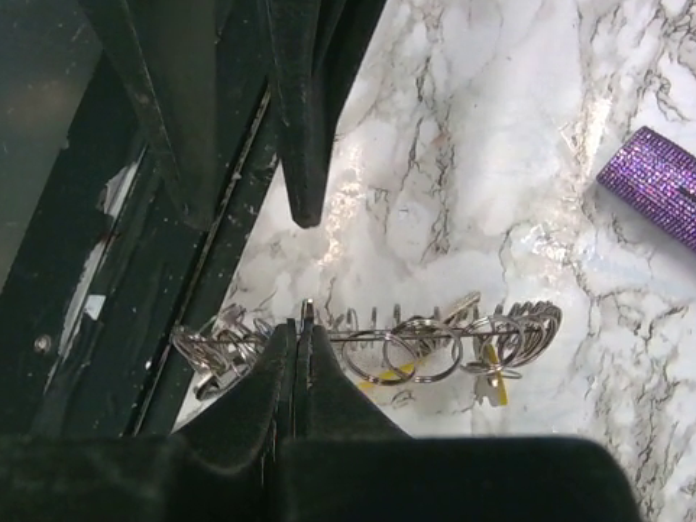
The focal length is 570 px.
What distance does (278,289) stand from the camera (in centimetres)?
34.7

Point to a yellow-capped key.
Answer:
(495, 372)

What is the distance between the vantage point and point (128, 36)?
11.6cm

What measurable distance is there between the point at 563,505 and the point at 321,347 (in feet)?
0.316

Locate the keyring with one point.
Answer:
[437,336]

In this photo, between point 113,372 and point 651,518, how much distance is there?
0.318 m

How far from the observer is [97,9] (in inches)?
4.45

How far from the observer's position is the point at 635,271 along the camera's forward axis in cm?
31.7

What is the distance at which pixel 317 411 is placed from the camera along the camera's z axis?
0.089 m

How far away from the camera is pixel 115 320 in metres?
0.361

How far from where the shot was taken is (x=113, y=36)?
11.6 centimetres

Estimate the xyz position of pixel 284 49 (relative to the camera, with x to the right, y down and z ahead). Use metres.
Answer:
(-0.013, -0.043, 0.115)

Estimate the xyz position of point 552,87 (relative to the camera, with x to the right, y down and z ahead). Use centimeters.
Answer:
(12.1, -10.3, 34.2)

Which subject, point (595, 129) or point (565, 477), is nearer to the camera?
point (565, 477)

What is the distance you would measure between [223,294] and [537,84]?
230mm

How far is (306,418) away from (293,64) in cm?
7.1

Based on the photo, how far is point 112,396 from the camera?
0.353 metres

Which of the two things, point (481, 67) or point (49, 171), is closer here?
point (481, 67)

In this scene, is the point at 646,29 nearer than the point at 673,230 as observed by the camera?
No
